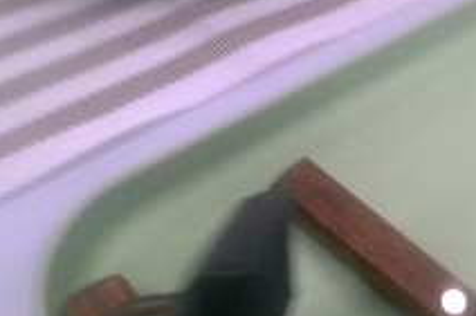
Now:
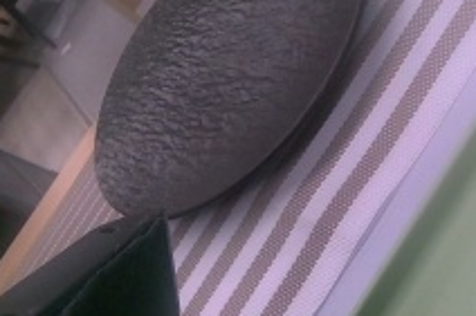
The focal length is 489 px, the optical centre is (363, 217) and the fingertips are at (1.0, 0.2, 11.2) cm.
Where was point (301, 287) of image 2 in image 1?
[173, 83]
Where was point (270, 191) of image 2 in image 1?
out of view
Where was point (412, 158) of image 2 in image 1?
[350, 26]
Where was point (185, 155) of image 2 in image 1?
out of view
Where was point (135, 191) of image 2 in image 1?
out of view
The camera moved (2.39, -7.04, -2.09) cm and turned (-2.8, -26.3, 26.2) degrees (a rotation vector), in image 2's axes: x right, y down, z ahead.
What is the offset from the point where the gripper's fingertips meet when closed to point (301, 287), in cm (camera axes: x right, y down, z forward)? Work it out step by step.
Same point in image 1: (173, 83)
Lens distortion: small
Corrected for the turn = (173, 83) rotated by (2.8, 26.3, -26.2) degrees = (357, 112)
Disparity in y = 112 − 287 = -175 px
Pixels from centre = 112 − 217 = -105 px
Depth = (focal length × move down − pixels from centre × move ahead) / disparity = (489 × (-7.04) − (-105) × (-2.09)) / (-175) = (-3442.56 − 219.45) / (-175) = -3662.01 / (-175) = 20.9 cm
Right of the camera = (x − centre x) × depth / focal length = (301 − 363) × 20.9 / 489 = -2.6 cm
Down from the camera = (y − centre y) × depth / focal length = (287 − 217) × 20.9 / 489 = 3.0 cm
Offset = (right, down, depth) − fingertips = (-2.6, 3.0, 20.9) − (1.0, 0.2, 11.2) = (-3.6, 2.8, 9.7) cm
Between the fingers? no
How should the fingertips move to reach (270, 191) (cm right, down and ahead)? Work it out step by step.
Same point in image 1: out of view, so can't triangulate
Estimated depth ≈ 24.0 cm
Right of the camera = (x − centre x) × depth / focal length = (270 − 363) × 24.0 / 489 = -4.6 cm
Down from the camera = (y − centre y) × depth / focal length = (191 − 217) × 24.0 / 489 = -1.3 cm
Offset = (right, down, depth) − fingertips = (-4.6, -1.3, 24.0) − (1.0, 0.2, 11.2) = (-5.6, -1.5, 12.8) cm
Between the fingers? no
